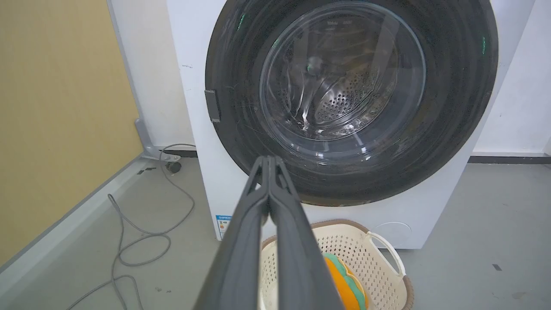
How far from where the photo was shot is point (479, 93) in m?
0.333

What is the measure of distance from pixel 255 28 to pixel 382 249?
692mm

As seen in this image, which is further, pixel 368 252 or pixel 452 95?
pixel 368 252

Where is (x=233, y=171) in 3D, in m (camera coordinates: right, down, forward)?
(-0.097, 0.052, 0.510)

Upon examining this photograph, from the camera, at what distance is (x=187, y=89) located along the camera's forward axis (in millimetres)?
416

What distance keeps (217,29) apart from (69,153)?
2.466ft

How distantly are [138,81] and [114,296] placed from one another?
2.793ft

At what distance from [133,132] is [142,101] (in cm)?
15.4

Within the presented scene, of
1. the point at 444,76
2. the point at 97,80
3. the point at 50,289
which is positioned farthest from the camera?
the point at 97,80

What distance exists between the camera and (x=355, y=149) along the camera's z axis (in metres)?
0.481

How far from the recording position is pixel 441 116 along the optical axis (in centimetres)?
36.9

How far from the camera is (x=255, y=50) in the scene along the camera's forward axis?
1.232ft

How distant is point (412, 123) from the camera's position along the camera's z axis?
0.399m

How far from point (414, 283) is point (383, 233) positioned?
0.153 m

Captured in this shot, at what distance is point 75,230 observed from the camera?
749 millimetres

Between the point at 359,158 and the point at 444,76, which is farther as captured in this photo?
the point at 359,158

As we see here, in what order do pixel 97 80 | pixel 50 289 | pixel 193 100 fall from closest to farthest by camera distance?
1. pixel 193 100
2. pixel 50 289
3. pixel 97 80

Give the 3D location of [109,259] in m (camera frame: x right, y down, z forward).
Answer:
(-0.520, 0.350, 0.647)

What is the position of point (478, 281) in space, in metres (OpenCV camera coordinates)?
(0.559, 0.361, 0.536)

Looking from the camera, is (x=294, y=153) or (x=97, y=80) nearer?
(x=294, y=153)

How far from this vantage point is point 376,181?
1.467ft

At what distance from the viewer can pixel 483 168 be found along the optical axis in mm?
978

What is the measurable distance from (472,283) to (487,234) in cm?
23.0
